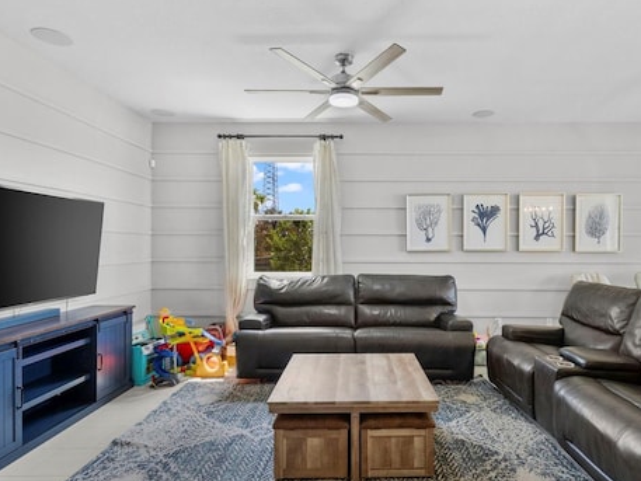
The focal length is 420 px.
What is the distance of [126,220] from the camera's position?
4700 mm

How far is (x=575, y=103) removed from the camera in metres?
4.24

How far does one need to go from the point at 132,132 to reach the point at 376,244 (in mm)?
3067

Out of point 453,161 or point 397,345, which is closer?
point 397,345

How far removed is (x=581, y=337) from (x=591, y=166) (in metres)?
2.63

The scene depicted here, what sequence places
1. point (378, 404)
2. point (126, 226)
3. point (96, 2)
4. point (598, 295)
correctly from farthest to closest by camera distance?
point (126, 226) → point (598, 295) → point (96, 2) → point (378, 404)

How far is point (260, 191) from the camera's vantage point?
211 inches

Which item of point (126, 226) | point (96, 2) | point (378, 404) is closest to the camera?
point (378, 404)

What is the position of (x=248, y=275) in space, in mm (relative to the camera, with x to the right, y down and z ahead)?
(-868, 438, 5221)

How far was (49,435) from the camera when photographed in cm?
296

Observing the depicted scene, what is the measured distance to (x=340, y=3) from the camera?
260 cm

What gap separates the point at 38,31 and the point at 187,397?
2.97 m

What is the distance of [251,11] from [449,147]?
310cm

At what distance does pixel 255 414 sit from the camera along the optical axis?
127 inches

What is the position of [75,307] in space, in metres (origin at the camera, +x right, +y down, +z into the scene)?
(-2.14, 0.60, 3.81)

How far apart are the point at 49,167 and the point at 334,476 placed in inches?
127

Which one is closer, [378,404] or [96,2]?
[378,404]

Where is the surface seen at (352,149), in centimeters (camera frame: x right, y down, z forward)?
(41, -111, 513)

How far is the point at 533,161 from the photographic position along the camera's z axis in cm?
497

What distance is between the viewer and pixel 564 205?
4909 mm

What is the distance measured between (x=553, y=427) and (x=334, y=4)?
2981 millimetres

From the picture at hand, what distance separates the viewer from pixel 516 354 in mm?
3209

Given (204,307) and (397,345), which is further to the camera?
(204,307)
